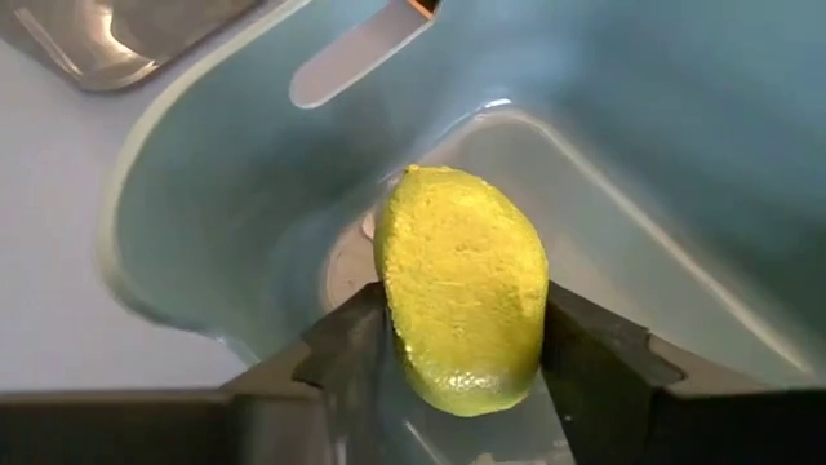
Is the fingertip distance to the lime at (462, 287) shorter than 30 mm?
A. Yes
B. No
A. Yes
